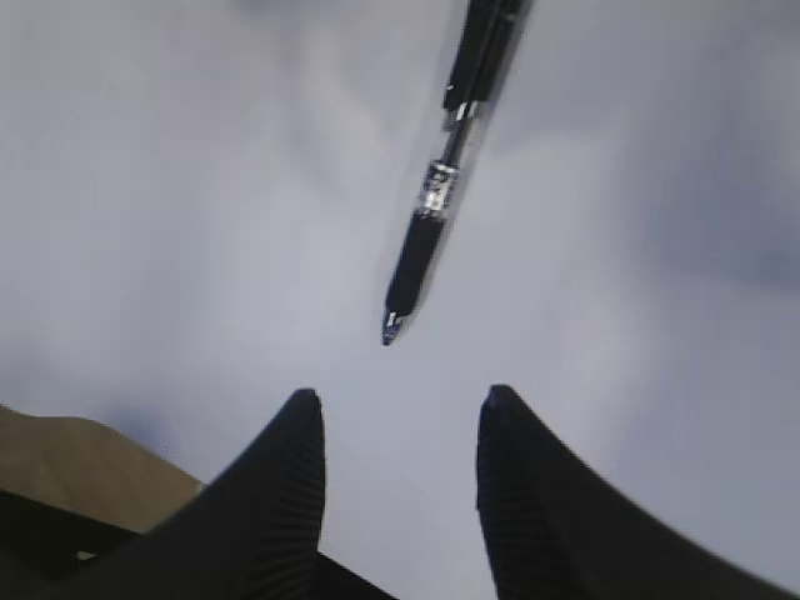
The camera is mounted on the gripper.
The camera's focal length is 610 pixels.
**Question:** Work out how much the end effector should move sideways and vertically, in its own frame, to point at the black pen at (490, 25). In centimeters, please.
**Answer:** 3.1 cm right; 6.5 cm up

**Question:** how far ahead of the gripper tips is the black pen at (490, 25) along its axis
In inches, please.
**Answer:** approx. 4.1 in

